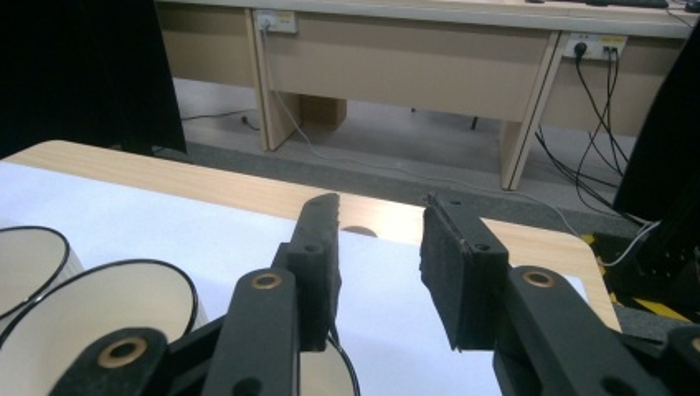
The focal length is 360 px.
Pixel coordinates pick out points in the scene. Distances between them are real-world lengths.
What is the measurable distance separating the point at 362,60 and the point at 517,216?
91.8 cm

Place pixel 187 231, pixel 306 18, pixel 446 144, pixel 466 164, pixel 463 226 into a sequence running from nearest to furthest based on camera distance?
pixel 463 226, pixel 187 231, pixel 306 18, pixel 466 164, pixel 446 144

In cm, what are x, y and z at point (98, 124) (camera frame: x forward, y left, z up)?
(149.6, 105.9, 31.3)

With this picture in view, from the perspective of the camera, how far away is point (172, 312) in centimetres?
20.8

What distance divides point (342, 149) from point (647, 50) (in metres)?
1.300

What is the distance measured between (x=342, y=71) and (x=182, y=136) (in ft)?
2.403

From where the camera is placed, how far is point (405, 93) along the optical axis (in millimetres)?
1531

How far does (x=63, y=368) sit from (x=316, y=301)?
19.5 centimetres

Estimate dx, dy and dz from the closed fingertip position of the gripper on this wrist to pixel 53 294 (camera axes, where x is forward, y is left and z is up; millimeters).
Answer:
(73, 163, -43)

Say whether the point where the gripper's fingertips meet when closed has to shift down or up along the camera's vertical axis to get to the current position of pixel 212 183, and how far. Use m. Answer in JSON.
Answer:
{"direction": "up", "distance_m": 0.026}

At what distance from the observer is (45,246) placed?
0.750 feet

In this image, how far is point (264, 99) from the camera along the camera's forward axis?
5.681 ft

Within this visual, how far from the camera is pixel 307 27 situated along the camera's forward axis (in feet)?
4.842

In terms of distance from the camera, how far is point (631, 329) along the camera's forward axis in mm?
1062

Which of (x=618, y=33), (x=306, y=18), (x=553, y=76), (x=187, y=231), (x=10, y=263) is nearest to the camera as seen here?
(x=10, y=263)

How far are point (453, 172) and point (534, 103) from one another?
49.8 cm

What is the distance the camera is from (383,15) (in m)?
1.345

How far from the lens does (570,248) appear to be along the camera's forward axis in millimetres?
386

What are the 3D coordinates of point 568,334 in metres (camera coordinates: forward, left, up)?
(0.055, -0.034, -0.021)

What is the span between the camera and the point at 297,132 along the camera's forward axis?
82.53 inches

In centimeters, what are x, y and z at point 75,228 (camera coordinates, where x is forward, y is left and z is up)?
(37.4, 29.0, -3.1)

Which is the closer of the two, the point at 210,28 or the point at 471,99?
the point at 471,99

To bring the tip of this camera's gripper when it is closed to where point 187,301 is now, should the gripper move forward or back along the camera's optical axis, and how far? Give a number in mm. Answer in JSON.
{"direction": "forward", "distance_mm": 82}

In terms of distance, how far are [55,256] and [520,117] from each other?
1.568 metres

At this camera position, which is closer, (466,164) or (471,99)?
(471,99)

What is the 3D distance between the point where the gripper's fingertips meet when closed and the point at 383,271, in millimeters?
227

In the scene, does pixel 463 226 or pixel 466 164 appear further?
pixel 466 164
